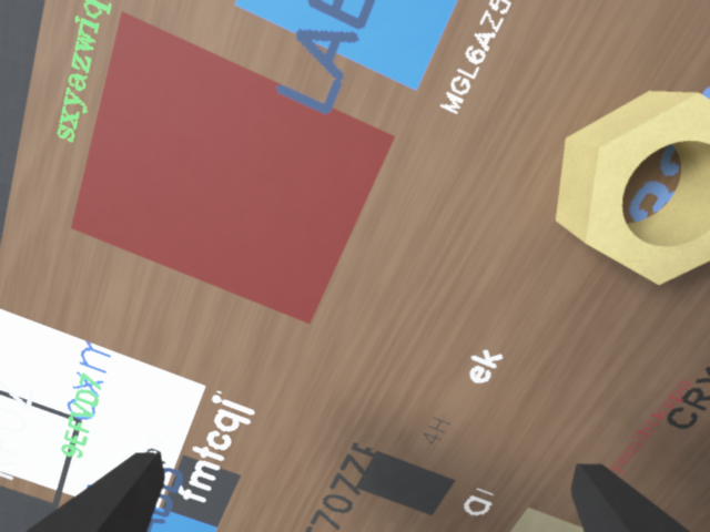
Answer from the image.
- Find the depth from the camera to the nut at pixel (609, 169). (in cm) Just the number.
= 11.0
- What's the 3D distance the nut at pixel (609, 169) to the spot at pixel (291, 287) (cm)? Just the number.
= 8.9
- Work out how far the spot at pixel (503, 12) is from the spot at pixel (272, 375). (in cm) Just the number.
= 12.1
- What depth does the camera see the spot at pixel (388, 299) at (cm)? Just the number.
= 14.6
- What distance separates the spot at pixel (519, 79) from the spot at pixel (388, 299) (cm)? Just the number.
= 6.9
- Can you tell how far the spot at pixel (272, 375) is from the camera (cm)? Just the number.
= 15.7
